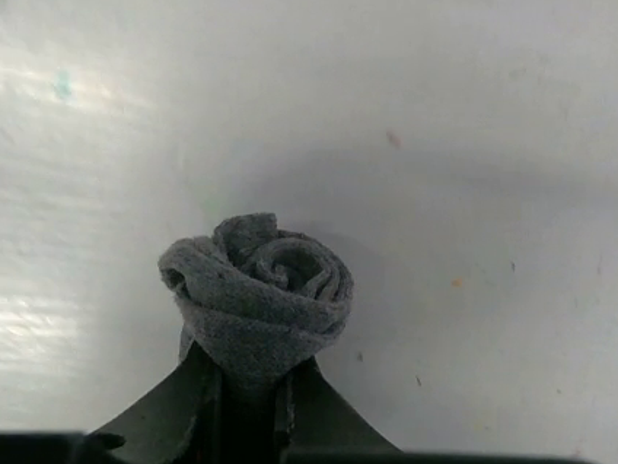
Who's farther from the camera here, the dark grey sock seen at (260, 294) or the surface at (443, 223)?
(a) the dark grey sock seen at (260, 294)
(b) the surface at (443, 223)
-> (b) the surface at (443, 223)
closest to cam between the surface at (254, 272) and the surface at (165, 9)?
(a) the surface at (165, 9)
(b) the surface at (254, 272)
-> (b) the surface at (254, 272)
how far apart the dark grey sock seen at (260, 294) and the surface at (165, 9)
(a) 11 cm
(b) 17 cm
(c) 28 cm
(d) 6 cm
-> (a) 11 cm
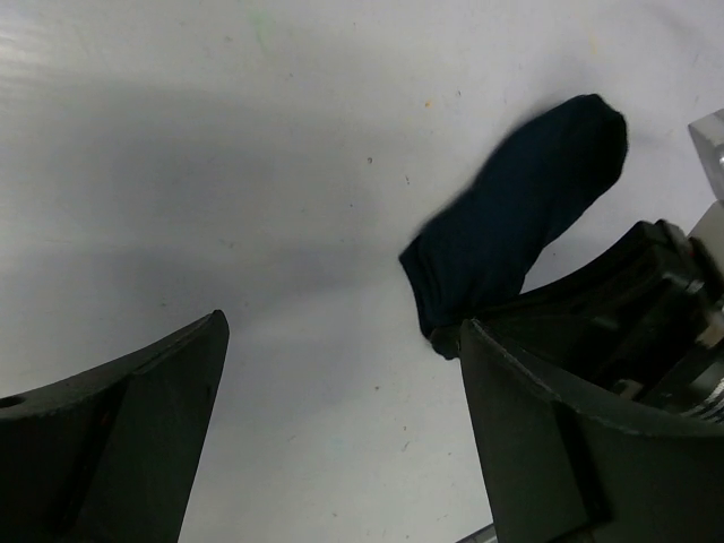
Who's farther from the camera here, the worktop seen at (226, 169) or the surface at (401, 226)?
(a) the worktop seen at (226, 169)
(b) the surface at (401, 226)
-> (b) the surface at (401, 226)
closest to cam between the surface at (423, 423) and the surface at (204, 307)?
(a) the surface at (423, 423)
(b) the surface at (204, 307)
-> (b) the surface at (204, 307)
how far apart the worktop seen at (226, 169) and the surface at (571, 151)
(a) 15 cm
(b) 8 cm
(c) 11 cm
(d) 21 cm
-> (d) 21 cm
